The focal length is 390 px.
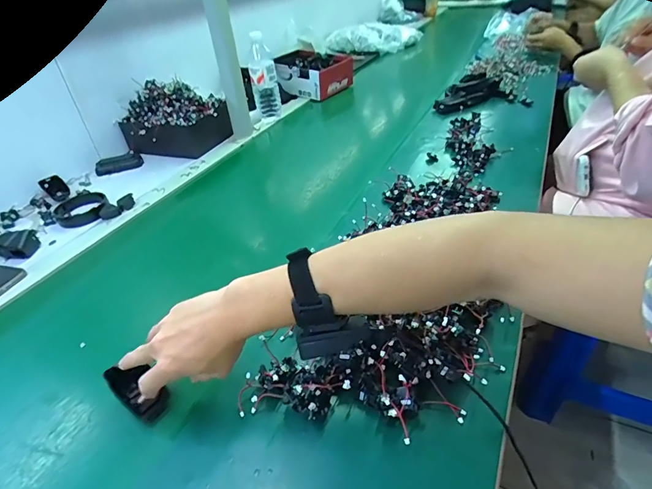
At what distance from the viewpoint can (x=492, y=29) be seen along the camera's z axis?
7.250ft

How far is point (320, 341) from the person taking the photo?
14.76 inches

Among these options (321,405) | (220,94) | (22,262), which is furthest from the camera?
(220,94)

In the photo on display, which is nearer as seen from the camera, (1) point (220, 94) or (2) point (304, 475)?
(2) point (304, 475)

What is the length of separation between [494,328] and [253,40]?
3.182 feet

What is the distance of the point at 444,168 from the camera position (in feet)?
2.76

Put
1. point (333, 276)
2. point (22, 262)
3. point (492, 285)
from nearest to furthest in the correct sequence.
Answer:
point (492, 285), point (333, 276), point (22, 262)

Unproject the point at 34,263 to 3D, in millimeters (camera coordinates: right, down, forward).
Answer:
(-502, 32, 679)

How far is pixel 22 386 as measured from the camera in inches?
29.93

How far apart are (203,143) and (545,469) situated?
121.0 cm

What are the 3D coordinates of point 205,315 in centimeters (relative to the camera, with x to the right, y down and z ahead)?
(-11.2, 6.6, 36.7)

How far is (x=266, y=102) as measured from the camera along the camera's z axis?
3.719ft

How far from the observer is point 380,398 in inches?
15.63

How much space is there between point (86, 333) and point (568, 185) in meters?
1.10

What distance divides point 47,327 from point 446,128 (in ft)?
3.19

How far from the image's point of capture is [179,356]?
0.36 m

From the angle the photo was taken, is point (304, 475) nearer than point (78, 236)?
Yes

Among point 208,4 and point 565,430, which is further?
point 565,430

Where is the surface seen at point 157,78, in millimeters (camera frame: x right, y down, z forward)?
(-441, -433, 1030)

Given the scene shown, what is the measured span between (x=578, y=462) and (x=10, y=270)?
4.464ft

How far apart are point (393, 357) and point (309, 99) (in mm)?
1097

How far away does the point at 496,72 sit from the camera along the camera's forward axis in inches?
57.37

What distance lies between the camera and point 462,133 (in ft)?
3.06
